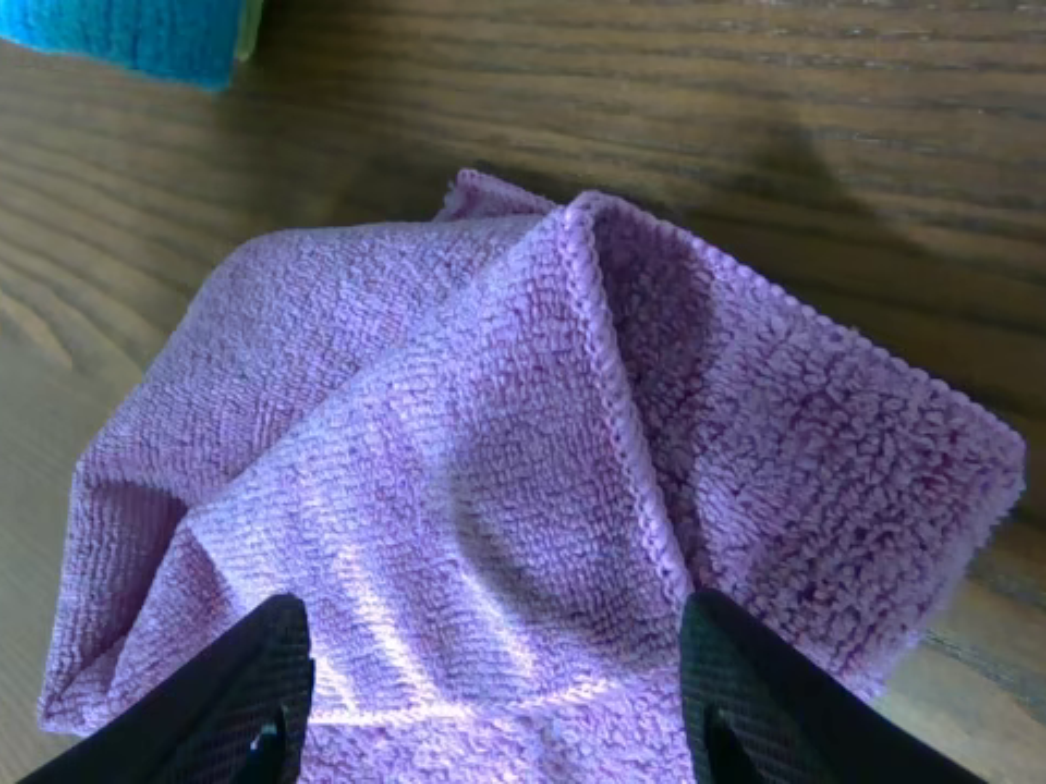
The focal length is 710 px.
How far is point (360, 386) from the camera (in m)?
0.121
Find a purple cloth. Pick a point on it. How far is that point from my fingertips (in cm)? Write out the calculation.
Where the fingertips would meet: pixel (482, 648), depth ≈ 9.5 cm
Purple cloth: pixel (493, 423), depth ≈ 10.9 cm
Forward = object depth − fingertip depth = 10.9 − 9.5 = 1.4 cm
Right of the fingertips ≈ 0.2 cm
Down from the fingertips ≈ -3.0 cm
Total distance = √(forward² + right² + down²) = √(1.4² + 0.2² + (-3.0)²) = 3.3 cm
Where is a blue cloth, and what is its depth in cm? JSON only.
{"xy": [168, 40], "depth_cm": 17.9}
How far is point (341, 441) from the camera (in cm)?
12.3
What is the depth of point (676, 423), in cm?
10.5
